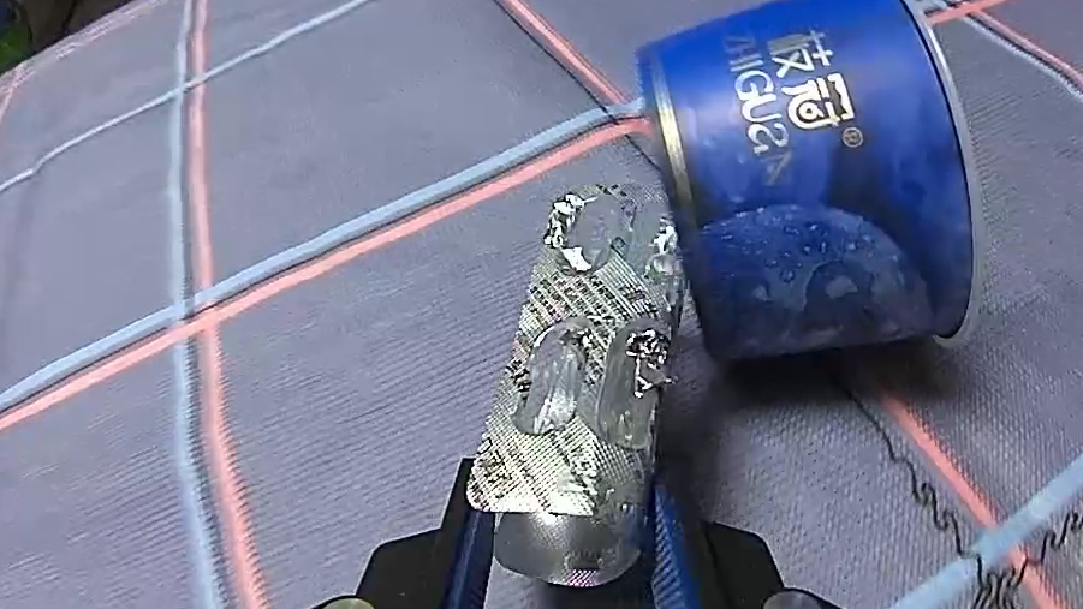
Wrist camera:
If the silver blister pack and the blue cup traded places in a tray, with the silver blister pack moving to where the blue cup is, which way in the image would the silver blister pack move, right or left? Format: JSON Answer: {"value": "right"}
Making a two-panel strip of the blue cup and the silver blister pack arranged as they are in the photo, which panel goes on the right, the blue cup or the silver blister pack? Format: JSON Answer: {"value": "the blue cup"}
